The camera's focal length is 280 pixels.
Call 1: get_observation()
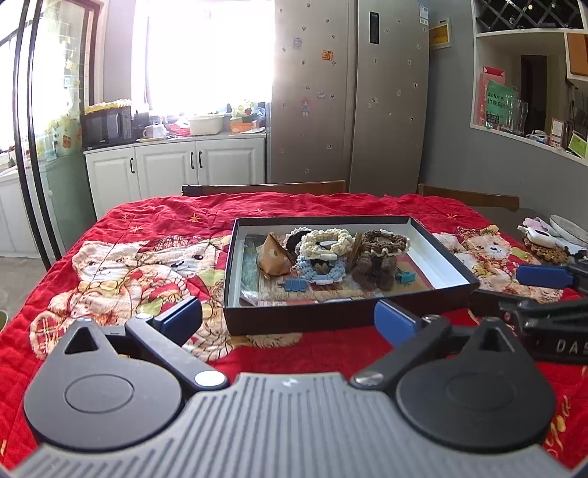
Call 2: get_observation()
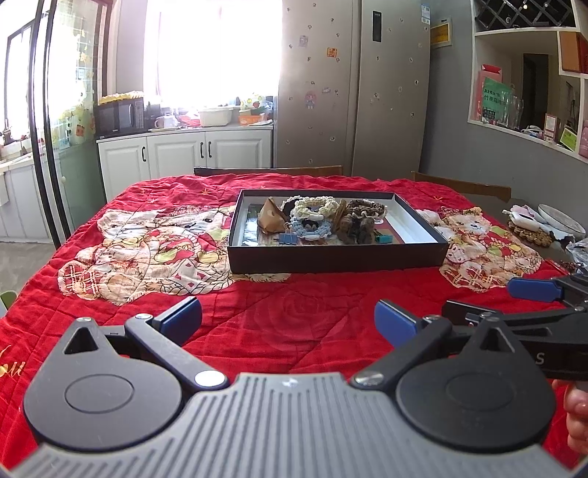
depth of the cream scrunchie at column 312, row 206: 45.3 cm
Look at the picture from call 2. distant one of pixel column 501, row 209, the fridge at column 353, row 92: the fridge at column 353, row 92
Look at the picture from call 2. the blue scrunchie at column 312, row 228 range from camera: 43.5 cm
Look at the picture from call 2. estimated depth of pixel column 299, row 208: 42.9 cm
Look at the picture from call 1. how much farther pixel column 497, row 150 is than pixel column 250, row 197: 33.1 cm
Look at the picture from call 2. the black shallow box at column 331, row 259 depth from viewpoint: 35.1 cm
